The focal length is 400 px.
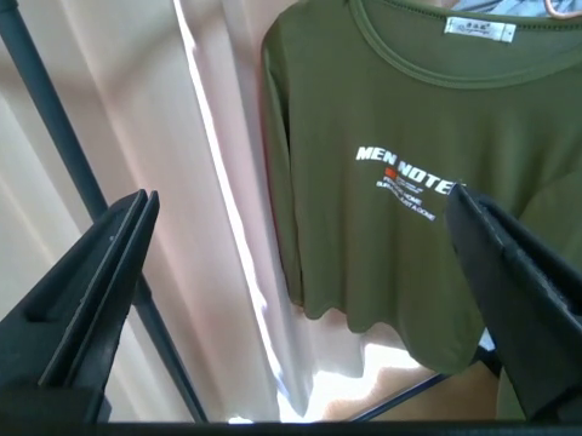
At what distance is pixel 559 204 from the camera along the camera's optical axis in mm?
340

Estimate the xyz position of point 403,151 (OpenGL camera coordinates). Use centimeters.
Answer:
(11.1, 6.7, -39.7)

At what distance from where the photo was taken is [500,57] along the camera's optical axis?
31.2 cm

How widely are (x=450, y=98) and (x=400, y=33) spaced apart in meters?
0.072

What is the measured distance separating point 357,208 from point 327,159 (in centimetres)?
7.0

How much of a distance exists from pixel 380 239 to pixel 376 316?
157 mm

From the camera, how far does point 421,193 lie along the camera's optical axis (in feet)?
1.348

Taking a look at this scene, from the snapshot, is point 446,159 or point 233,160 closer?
point 446,159

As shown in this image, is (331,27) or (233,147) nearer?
(331,27)

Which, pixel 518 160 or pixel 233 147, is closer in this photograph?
pixel 518 160

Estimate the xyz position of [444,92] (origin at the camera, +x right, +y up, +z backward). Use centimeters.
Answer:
(13.2, 10.9, -34.4)

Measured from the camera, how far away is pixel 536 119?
12.47 inches

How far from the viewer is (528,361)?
4.39 inches

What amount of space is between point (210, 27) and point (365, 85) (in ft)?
0.615

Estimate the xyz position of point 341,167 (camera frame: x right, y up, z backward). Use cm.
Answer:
(5.5, 5.7, -44.2)

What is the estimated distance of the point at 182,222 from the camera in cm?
64.1

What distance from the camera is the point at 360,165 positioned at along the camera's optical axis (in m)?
0.428

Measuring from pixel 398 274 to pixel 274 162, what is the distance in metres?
0.211

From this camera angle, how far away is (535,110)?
31.4 cm

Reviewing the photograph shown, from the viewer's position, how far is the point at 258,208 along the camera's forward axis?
2.028 ft

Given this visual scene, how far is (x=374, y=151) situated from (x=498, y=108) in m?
0.122
